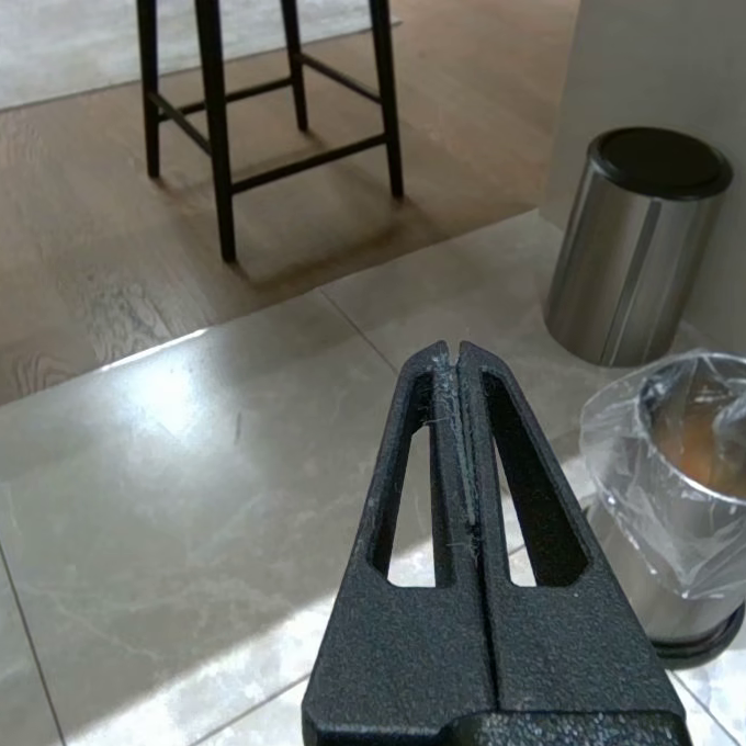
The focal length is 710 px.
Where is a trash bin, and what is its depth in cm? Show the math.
Position in the image: (657, 177)
Opposite edges: (587, 360), (671, 132)
Size in pixels = √((671 − 587)² + (360 − 132)²) = 243 px
True size ≈ 36.6 cm
Distance = focal length × true size ÷ size in pixels = 710 × 36.6 ÷ 243 = 106.9 cm
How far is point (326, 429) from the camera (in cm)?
107.7
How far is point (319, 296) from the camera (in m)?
1.29
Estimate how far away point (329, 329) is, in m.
1.23
